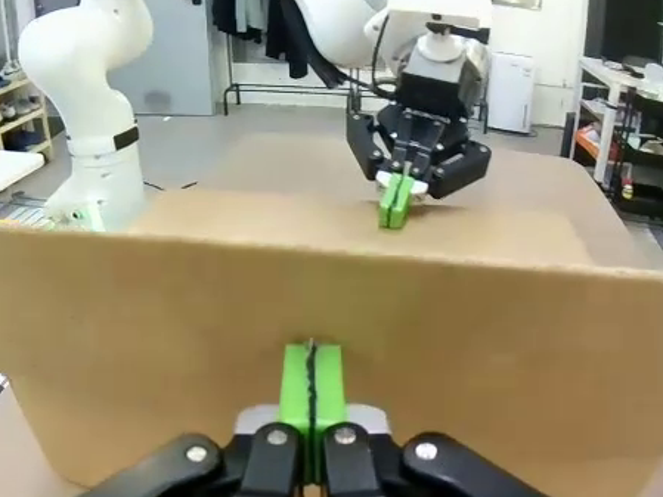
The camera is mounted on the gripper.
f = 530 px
Comparing how far the spot at pixel x=272, y=482 and the spot at pixel x=316, y=291 are from the camera, the farther is the spot at pixel x=316, y=291.
From the lens, the spot at pixel x=431, y=21 is about 39.5 cm away.
The 3D distance between the spot at pixel x=161, y=283 and the spot at pixel x=272, y=482 comes to 6.8 cm.
Measured in 3D, the distance from the spot at pixel x=520, y=89 to the spot at pixel x=431, y=21 is 343.3 cm.
The distance separating the spot at pixel x=316, y=291 and the spot at pixel x=67, y=353 is roughly 10.8 cm.
